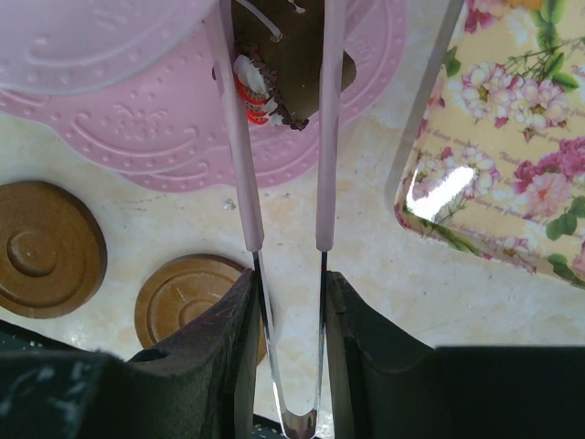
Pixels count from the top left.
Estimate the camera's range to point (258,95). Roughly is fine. 13cm
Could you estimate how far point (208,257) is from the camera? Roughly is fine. 30cm
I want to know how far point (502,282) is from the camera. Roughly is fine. 30cm
